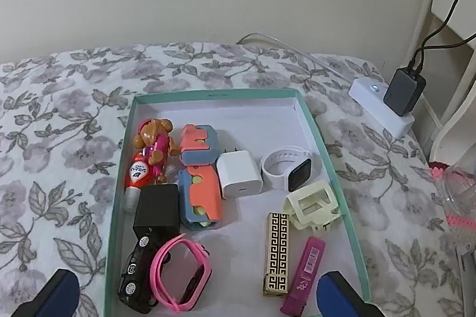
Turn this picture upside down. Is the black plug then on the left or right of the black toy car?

left

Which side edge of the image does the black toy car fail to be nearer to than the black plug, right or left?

right

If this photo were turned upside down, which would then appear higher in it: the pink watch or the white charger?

the pink watch

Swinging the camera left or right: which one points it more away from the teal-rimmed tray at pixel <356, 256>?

left

